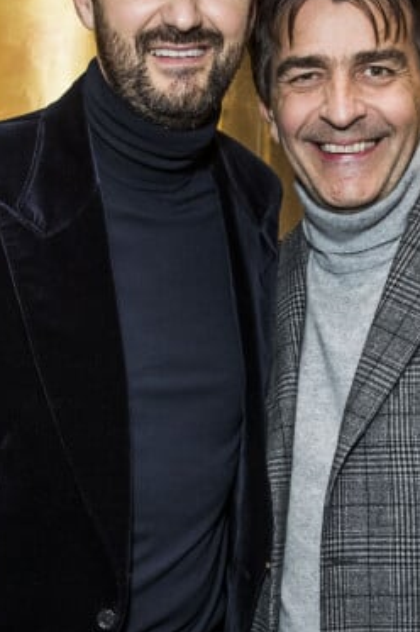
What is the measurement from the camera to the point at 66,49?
4128mm

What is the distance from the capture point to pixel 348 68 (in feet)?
6.05

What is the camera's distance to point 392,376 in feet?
5.62

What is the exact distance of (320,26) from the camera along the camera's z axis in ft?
6.09

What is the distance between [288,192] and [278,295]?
1.74 meters

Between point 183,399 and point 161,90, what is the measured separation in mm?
427

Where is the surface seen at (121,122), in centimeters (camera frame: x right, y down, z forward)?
(-13, -27, 190)

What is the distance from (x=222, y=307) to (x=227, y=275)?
5cm

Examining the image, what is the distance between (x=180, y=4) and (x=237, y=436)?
61 cm

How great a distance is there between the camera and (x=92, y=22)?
2.00m

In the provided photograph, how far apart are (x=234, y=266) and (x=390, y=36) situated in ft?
1.29

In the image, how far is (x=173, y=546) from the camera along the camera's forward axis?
1822 mm

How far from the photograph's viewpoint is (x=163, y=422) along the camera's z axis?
6.00 ft

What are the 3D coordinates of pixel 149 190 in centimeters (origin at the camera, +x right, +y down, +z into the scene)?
(-9, -18, 193)

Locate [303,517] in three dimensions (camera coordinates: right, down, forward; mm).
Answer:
(131, 280, 1819)

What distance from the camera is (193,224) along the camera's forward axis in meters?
1.96

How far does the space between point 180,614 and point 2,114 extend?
8.29 feet

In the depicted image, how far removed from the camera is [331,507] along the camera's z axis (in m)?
1.73
